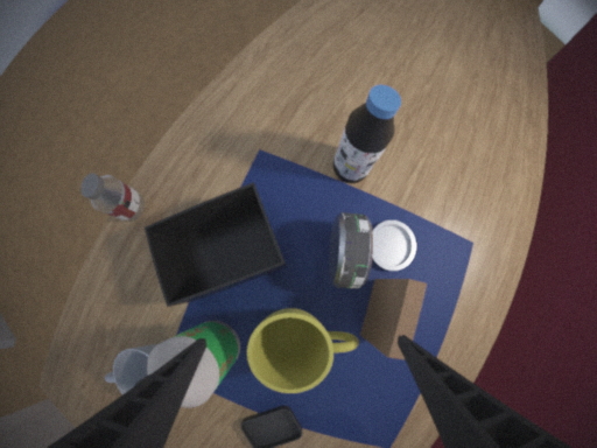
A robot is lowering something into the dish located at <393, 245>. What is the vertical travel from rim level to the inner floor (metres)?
0.009
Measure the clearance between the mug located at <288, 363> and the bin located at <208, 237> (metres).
0.042
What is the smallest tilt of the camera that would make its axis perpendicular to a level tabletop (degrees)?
11
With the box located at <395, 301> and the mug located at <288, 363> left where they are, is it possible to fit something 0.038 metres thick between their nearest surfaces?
No
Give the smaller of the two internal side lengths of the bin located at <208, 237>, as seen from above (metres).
0.084
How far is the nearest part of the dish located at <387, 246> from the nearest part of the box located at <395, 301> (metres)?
0.015
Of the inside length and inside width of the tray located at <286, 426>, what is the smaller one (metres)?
0.051
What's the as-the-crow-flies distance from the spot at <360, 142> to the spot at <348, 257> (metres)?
0.114
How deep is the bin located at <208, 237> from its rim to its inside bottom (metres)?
0.080
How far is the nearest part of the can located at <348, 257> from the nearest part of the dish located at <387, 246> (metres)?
0.015
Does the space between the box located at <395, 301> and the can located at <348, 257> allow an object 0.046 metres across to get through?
No
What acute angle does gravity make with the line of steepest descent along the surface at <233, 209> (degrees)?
1
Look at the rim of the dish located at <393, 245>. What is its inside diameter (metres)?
0.056
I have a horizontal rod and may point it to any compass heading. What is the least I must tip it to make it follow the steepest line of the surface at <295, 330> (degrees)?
0
